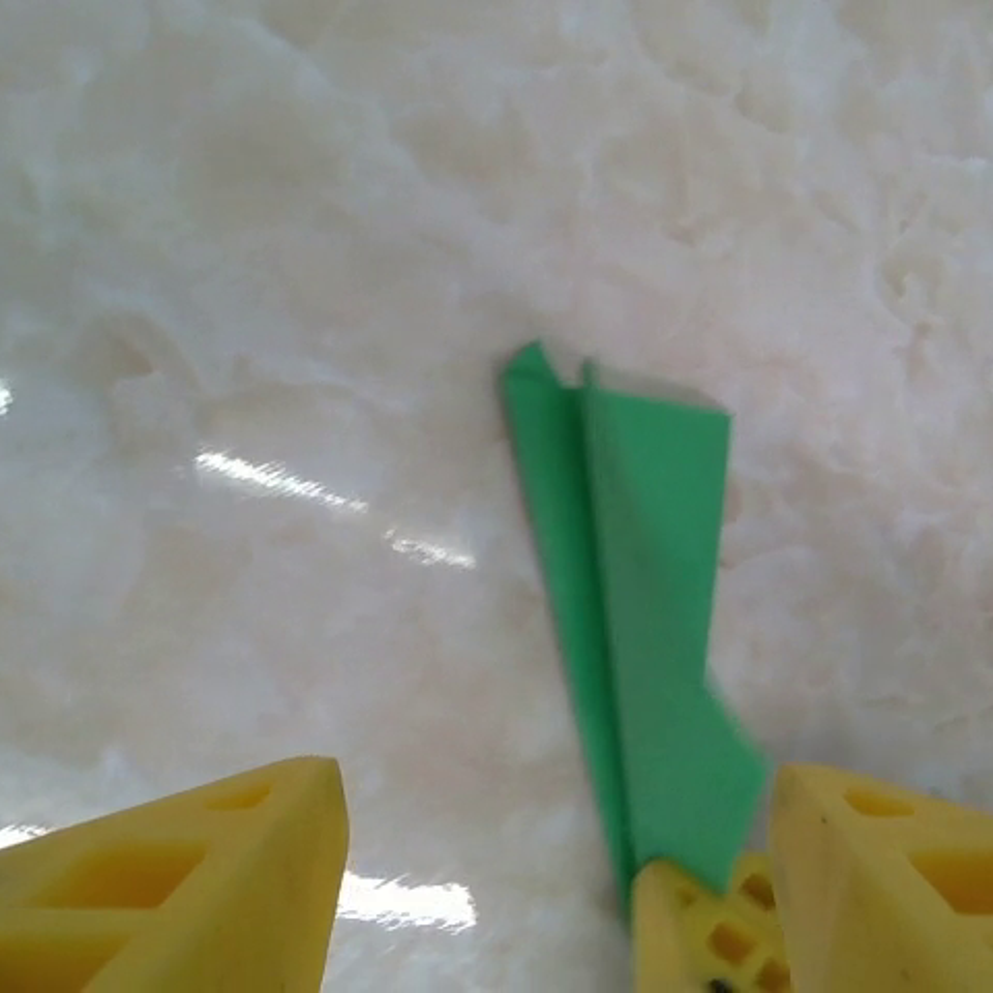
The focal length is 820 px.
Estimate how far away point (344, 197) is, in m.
0.18
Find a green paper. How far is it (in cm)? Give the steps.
Pixel: (623, 470)
Opposite edges: (613, 388), (706, 882)
Apparent size = √((706 − 613)² + (882 − 388)²) = 503 px
True size ≈ 13.0 cm
Depth = focal length × true size / apparent size = 820 × 13.0 / 503 = 21.2 cm
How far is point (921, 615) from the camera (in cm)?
28.7
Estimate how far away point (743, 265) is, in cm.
23.7
